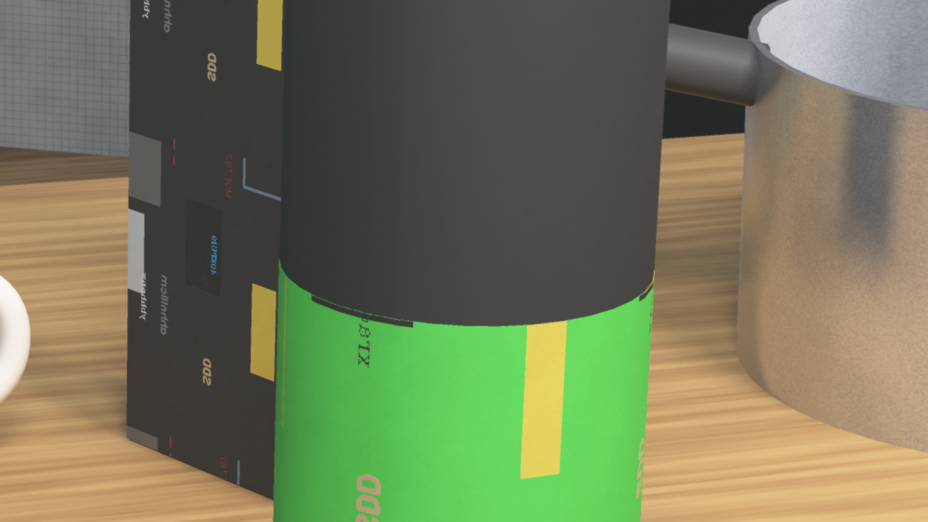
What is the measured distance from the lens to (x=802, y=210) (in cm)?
116.6

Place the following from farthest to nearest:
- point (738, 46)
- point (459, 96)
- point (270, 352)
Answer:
point (738, 46) → point (270, 352) → point (459, 96)

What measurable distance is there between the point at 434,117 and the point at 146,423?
37.6 centimetres

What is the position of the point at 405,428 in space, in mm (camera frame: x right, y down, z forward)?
(-13, 38, 799)

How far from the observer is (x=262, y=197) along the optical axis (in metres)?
1.069

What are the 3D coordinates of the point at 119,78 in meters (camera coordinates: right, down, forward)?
(-0.384, -0.203, 3.952)

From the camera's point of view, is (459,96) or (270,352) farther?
(270,352)

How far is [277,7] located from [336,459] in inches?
10.47

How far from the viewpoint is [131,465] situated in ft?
3.667

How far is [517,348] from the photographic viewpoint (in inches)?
31.21

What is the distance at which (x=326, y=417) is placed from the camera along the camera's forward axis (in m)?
0.810

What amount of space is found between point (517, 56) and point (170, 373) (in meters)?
0.369

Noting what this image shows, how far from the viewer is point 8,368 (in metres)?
1.101

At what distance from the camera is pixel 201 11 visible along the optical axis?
1071 mm

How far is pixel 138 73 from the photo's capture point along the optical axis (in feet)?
3.599

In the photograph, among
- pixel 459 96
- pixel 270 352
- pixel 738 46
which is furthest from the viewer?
pixel 738 46

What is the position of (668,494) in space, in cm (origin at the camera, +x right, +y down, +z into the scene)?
(6.4, 7.3, 111.2)

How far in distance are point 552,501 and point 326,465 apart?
53 millimetres

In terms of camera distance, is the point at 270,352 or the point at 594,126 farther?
the point at 270,352

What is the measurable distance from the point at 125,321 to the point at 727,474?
239mm

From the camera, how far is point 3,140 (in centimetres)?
399.6
